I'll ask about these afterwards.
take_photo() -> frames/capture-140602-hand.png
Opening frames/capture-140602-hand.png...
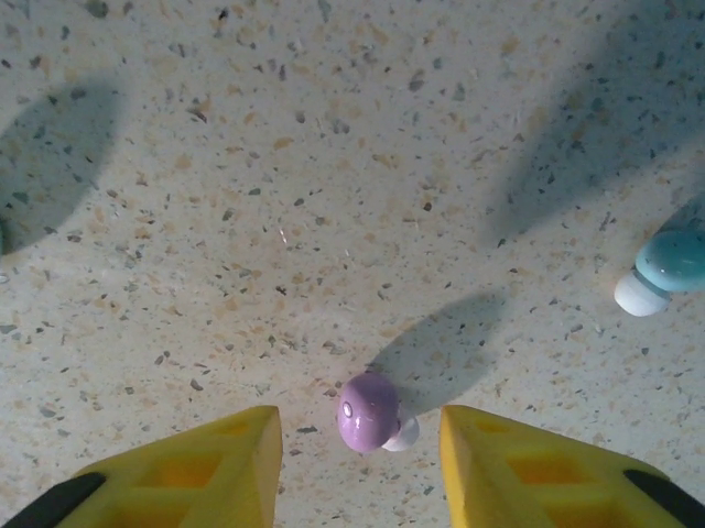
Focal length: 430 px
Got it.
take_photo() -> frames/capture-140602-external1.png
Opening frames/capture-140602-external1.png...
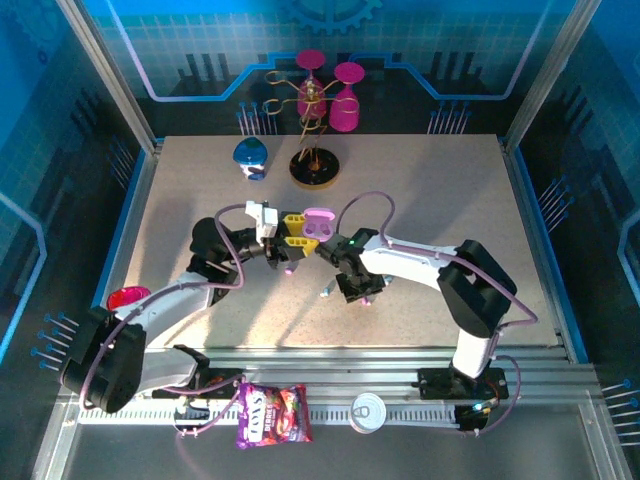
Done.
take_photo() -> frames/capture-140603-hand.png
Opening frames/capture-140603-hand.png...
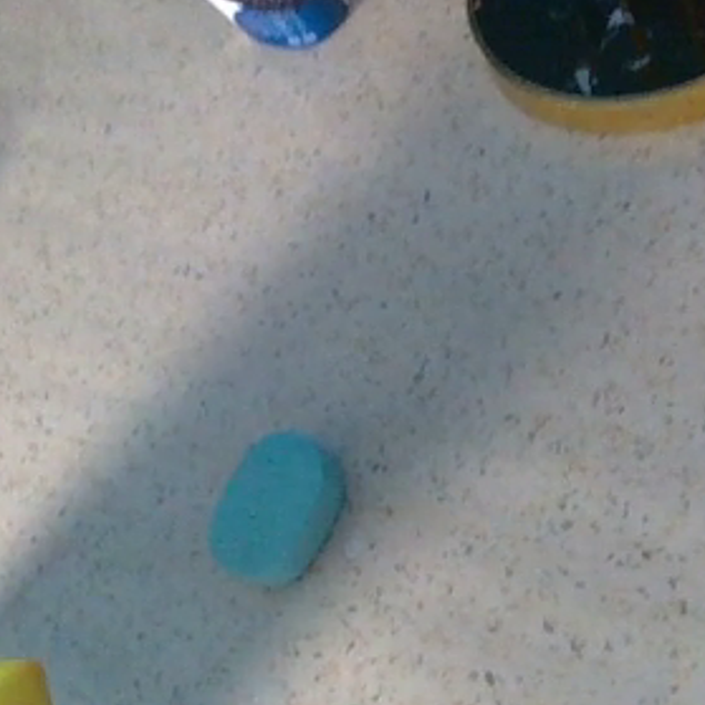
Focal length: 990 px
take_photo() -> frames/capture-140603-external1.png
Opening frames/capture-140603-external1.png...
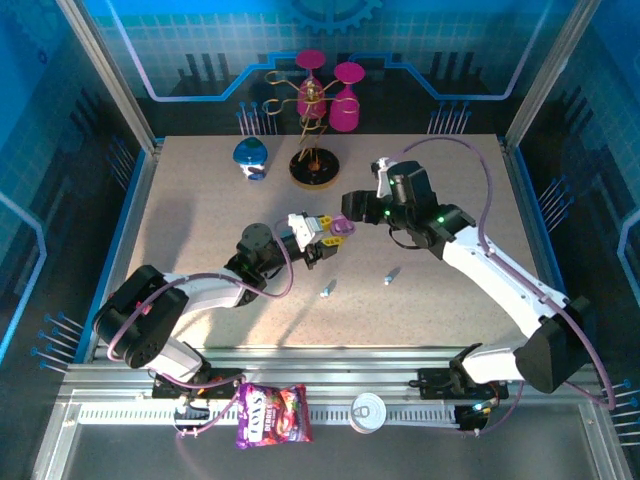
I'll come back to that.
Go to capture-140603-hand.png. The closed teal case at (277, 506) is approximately 4.5cm in width.
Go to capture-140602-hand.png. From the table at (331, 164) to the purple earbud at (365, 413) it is 5.9cm.
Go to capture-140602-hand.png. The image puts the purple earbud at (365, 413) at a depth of 10.5cm.
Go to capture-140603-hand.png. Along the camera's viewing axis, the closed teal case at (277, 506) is 36.9cm out.
